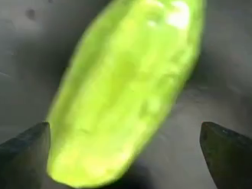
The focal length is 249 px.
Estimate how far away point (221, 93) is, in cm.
14.8
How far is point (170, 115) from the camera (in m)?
0.15
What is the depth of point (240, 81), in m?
0.14
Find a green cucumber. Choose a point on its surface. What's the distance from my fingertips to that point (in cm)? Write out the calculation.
Where the fingertips would meet: pixel (132, 137), depth ≈ 10.9 cm
Green cucumber: pixel (129, 83), depth ≈ 10.2 cm
Forward = object depth - fingertip depth = 10.2 - 10.9 = -0.7 cm
Right of the fingertips ≈ -0.2 cm
Down from the fingertips ≈ -2.3 cm
Distance = sqrt(forward^2 + right^2 + down^2) = sqrt((-0.7)^2 + (-0.2)^2 + (-2.3)^2) = 2.4 cm
